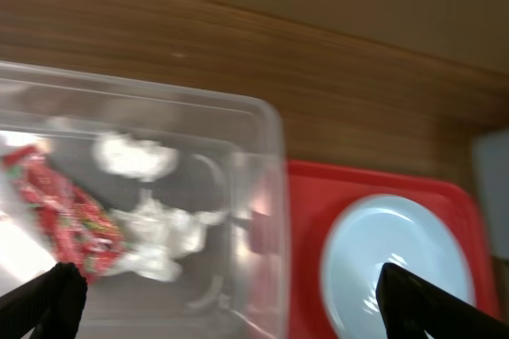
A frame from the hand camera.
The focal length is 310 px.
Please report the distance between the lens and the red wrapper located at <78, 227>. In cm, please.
Maybe 24.5 centimetres.
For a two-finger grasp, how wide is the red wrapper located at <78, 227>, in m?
0.048 metres wide.
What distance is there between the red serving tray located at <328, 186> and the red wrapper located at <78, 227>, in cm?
I'd say 25.5 centimetres.
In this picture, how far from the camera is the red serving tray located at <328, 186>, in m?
Roughly 0.346 metres.
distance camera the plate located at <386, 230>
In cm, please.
It's 35.0 centimetres away.
